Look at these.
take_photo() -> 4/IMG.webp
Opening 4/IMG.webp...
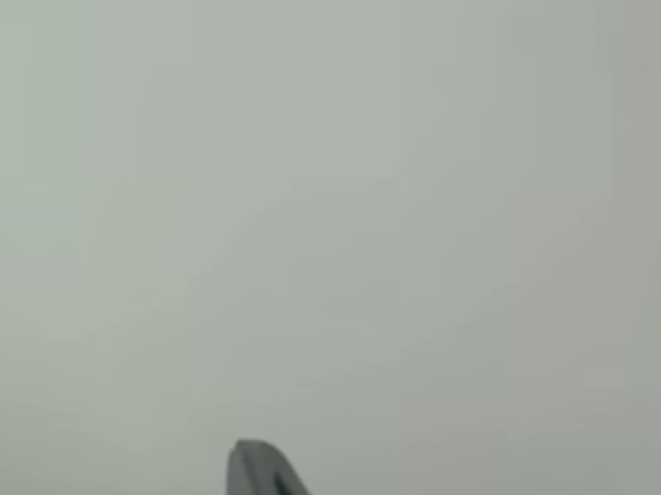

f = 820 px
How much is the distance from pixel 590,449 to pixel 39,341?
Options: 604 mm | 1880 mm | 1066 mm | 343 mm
604 mm
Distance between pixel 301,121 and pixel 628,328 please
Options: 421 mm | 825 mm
421 mm
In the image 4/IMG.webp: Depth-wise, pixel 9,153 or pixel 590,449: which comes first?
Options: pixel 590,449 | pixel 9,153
pixel 9,153
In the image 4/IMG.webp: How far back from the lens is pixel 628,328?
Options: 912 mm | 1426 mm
912 mm
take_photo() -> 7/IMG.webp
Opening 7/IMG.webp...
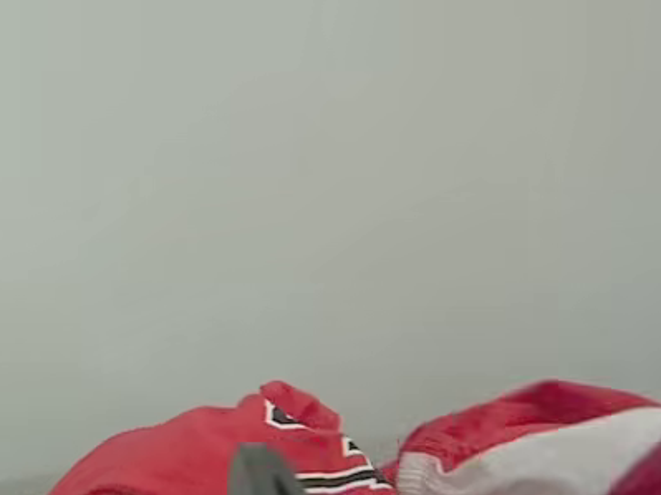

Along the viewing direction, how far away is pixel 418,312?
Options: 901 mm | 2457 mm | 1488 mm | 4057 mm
901 mm
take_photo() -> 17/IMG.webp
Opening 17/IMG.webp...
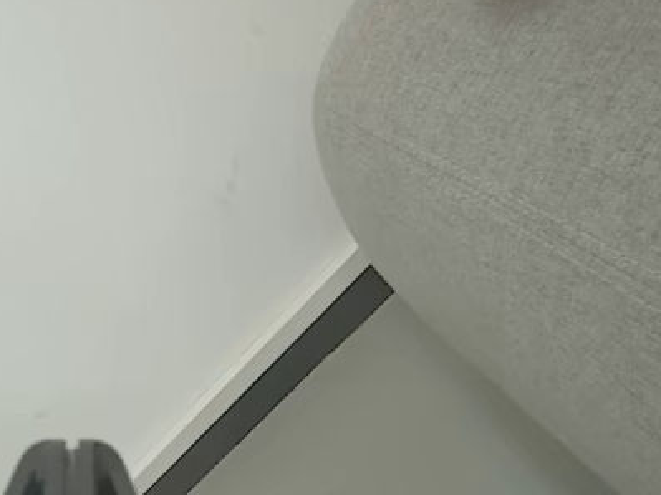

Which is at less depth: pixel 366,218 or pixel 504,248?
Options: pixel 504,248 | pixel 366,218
pixel 504,248
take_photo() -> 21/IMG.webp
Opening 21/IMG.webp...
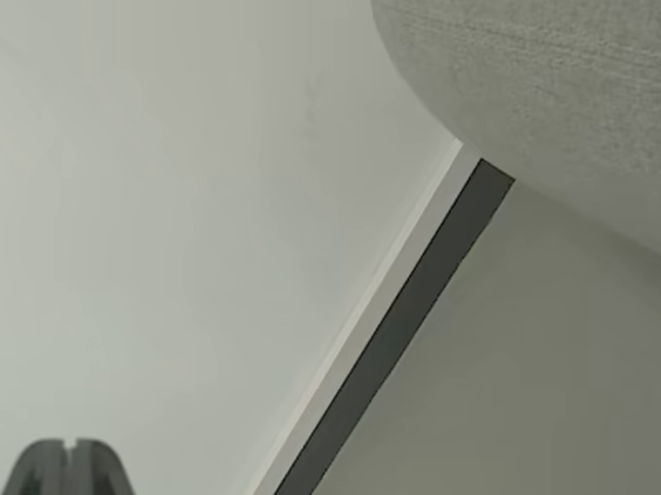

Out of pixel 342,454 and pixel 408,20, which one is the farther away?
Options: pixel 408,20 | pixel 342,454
pixel 342,454
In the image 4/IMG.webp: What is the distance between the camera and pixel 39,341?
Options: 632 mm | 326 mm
632 mm
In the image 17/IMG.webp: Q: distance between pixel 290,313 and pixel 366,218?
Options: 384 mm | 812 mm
384 mm
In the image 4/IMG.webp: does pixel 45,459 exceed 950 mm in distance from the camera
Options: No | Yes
No
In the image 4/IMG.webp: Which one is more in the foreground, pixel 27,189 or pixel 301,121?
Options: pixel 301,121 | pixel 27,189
pixel 27,189
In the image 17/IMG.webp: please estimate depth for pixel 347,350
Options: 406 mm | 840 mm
840 mm
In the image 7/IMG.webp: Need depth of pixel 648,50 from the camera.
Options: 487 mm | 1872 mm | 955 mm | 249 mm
955 mm
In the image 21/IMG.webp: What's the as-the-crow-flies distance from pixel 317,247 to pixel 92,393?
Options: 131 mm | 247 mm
247 mm
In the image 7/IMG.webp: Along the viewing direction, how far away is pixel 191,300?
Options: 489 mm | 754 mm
754 mm
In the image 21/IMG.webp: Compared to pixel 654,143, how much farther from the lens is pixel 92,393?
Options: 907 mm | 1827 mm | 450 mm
450 mm
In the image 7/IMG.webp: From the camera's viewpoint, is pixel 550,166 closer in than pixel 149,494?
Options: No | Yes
No
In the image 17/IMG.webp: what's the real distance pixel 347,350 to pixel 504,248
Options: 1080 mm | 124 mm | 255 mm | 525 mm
525 mm
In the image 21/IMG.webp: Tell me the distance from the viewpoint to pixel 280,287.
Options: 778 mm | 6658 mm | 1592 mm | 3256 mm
778 mm
